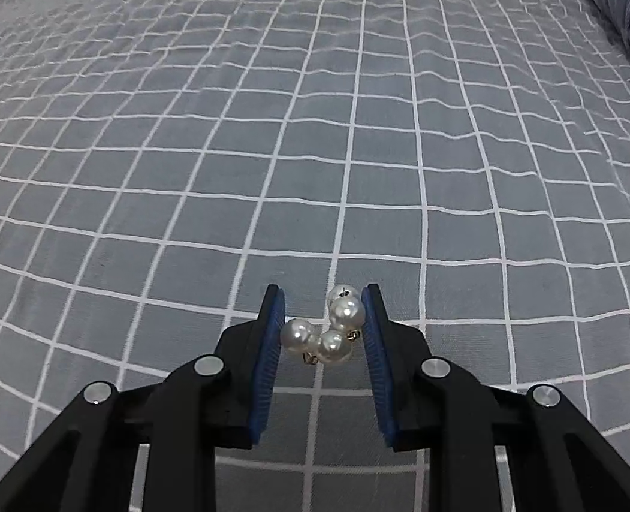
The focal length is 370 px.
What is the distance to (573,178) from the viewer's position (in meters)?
0.235

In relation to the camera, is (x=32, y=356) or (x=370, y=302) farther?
(x=32, y=356)

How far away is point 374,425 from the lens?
158mm

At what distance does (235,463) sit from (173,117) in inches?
9.67

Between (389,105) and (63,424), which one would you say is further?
(389,105)

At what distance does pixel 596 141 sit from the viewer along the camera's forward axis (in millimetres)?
259

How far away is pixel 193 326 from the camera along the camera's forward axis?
0.597ft

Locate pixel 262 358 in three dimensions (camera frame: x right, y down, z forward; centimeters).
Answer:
(-1.3, 2.6, 9.1)

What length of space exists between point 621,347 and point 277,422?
204 millimetres

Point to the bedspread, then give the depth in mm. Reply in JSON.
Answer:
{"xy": [316, 86], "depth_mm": 284}

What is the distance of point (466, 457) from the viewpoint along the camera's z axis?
2.25 inches

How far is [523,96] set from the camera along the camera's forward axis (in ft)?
0.932

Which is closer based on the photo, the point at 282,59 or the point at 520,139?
the point at 520,139

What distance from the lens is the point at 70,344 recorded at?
6.74 inches

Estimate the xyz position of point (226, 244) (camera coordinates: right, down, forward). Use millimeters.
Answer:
(-50, -6, 207)

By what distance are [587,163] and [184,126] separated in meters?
0.332

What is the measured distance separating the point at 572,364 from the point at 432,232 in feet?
0.386

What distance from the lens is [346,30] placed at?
33.2 cm
